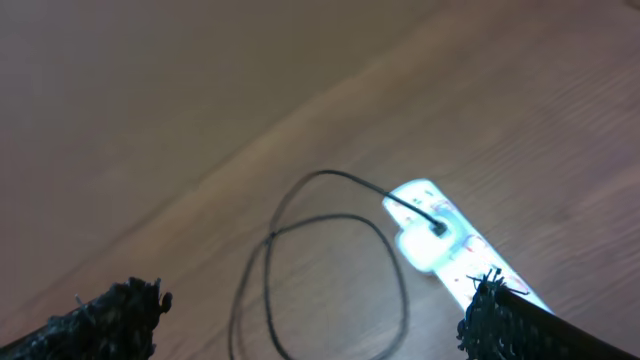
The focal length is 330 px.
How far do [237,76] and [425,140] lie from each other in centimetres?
29.5

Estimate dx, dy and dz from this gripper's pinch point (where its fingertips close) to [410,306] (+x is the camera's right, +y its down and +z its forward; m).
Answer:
(0.108, 0.113, 0.278)

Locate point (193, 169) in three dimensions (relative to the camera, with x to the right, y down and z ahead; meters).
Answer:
(-0.224, -0.016, 0.588)

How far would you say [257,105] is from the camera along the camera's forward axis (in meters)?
0.547

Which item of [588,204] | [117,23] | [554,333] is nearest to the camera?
[554,333]

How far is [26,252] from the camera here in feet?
1.855

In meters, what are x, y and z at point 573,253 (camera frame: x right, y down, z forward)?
(0.264, 0.077, 0.331)

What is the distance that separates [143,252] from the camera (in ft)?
1.924

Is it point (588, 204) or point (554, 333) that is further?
point (588, 204)

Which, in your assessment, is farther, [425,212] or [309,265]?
[309,265]

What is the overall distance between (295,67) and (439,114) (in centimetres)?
23.6

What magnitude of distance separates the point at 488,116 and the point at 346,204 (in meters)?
0.225

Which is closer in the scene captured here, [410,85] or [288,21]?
[288,21]

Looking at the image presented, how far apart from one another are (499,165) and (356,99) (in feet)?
0.789

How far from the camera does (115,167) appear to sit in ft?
1.700

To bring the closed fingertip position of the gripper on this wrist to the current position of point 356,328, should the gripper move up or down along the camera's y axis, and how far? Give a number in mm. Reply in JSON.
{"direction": "down", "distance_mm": 144}

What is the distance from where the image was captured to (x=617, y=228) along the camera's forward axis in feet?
1.065

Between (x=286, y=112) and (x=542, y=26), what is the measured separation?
407 mm

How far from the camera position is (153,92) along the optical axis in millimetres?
457

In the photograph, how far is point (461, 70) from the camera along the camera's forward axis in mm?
479

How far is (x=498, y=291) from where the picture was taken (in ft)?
0.275

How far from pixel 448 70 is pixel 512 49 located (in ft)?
0.289

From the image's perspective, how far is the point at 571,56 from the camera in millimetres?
420

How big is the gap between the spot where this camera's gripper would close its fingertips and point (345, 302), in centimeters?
33.4

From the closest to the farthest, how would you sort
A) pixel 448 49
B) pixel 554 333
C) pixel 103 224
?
pixel 554 333 → pixel 448 49 → pixel 103 224

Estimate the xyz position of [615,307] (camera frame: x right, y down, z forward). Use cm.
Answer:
(27.9, 12.1, 30.1)

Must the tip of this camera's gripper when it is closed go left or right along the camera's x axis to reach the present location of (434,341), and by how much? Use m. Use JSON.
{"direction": "right", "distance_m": 0.127}
